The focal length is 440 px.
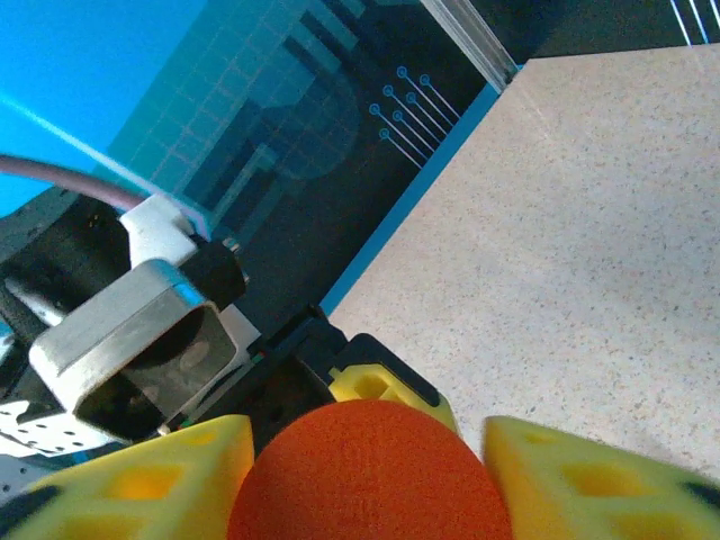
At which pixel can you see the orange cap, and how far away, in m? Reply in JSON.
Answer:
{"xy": [366, 461], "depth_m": 0.076}

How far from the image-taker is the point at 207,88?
0.63 meters

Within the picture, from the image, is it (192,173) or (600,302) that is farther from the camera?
(192,173)

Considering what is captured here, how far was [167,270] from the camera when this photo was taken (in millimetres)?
121

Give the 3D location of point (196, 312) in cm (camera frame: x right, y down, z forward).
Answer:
(-4.5, 1.0, 11.9)

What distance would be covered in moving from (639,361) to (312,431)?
35.4 cm

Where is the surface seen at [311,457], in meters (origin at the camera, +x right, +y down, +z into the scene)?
(-0.009, 0.032, 0.077)

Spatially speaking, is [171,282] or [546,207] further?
[546,207]

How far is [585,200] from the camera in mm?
468

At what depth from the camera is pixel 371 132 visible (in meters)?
0.73

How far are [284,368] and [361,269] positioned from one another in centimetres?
58.7

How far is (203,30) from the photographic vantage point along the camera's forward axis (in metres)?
0.60

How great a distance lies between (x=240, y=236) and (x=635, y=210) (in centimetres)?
54.9

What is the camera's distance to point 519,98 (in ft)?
2.16

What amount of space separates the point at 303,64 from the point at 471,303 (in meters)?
0.43

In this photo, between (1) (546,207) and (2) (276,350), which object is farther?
(1) (546,207)

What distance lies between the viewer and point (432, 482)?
0.243ft

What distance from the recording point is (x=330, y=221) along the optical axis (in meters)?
0.76
